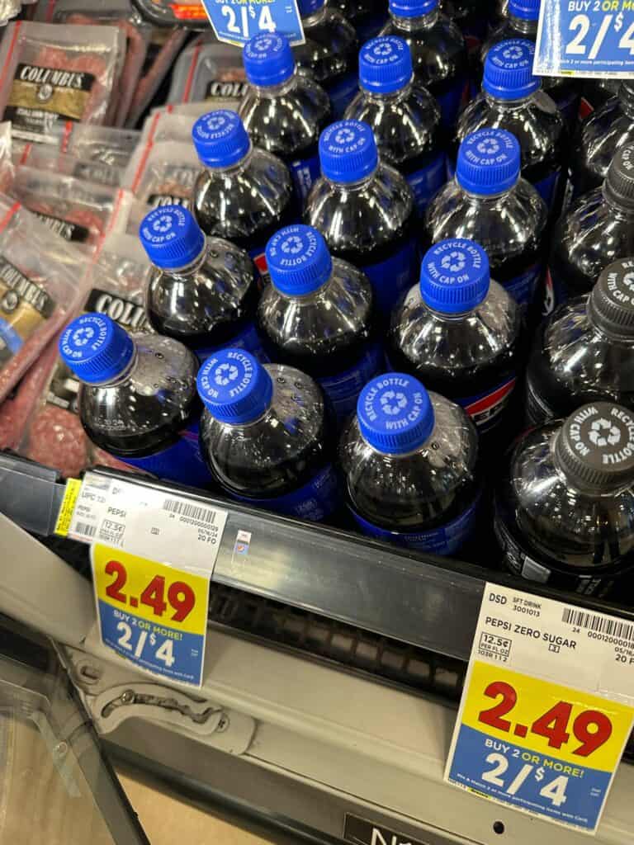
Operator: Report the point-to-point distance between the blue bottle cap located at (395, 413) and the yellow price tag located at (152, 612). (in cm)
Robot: 15.1
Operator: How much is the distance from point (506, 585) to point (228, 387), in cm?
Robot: 13.4
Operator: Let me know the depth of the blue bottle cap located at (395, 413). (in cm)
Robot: 42.5
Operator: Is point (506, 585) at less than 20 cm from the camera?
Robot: Nope
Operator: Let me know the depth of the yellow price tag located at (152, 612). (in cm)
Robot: 49.2
